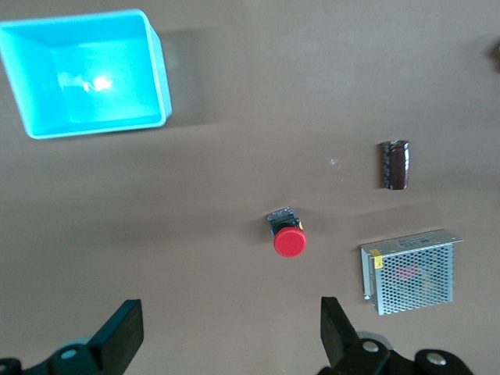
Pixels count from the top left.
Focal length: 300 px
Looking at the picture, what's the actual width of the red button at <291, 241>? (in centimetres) 3.9 cm or so.
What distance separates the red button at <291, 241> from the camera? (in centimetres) Roughly 35.4 cm from the viewpoint.
